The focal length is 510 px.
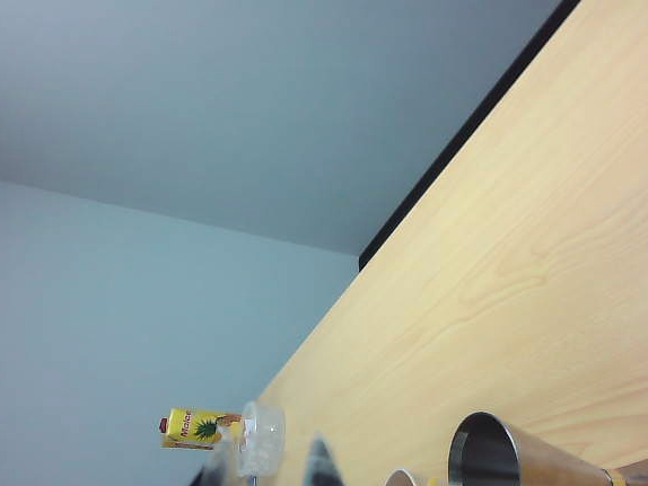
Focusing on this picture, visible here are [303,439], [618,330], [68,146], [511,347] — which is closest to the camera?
[618,330]

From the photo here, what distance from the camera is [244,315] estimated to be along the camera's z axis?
2.603 m

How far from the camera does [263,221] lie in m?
2.781

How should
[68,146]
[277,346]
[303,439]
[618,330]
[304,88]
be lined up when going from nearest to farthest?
[618,330] < [303,439] < [304,88] < [68,146] < [277,346]

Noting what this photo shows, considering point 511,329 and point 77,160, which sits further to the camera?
point 77,160

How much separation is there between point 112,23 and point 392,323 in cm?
163.2

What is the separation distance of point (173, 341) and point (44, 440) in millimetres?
638

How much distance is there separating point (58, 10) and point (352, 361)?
1663 millimetres

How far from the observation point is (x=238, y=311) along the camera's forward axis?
102.55 inches

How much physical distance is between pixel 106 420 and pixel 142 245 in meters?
0.881

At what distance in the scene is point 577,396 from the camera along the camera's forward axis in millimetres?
390

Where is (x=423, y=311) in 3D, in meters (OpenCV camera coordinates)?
(0.126, 0.087, 0.645)

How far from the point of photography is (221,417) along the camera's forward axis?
135.3 centimetres

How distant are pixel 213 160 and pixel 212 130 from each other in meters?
0.190

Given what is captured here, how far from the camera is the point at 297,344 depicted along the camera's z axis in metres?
2.623

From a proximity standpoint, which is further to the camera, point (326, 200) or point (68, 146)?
point (326, 200)

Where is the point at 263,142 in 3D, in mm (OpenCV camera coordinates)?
(-269, -448, 2293)

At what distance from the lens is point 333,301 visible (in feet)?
9.369

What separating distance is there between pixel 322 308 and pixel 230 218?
69.7 cm

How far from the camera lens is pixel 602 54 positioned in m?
0.443

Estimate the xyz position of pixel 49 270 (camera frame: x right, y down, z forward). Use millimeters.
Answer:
(-1264, 125, 2362)

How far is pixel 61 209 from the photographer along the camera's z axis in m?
2.555

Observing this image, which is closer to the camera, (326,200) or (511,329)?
(511,329)
